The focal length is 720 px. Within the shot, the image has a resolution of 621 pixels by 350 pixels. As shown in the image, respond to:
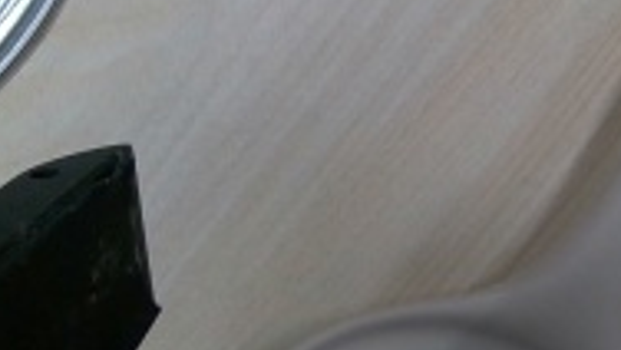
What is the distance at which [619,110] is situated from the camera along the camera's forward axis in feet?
0.481

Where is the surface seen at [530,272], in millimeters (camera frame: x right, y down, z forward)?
(46, 20, 145)

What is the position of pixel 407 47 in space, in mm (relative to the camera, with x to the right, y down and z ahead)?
(22, -28, 157)

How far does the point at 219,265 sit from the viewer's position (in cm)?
15.7

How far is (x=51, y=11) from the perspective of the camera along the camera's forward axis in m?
0.170

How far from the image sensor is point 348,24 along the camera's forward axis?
16.0 centimetres

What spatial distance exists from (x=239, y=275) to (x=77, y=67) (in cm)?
5.8

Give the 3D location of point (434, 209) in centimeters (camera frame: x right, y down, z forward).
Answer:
(2.7, 0.7, 15.1)

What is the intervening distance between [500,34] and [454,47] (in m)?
0.011

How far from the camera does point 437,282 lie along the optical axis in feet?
0.488

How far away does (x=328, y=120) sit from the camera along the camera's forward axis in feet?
0.516

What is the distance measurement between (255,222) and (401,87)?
1.67 inches

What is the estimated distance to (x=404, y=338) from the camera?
14.8 cm

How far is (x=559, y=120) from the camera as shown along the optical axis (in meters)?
0.149

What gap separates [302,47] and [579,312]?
0.082 meters

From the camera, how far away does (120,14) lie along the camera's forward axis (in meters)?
0.169

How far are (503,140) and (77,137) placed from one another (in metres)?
0.092

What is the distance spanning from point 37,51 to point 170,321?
2.62 inches
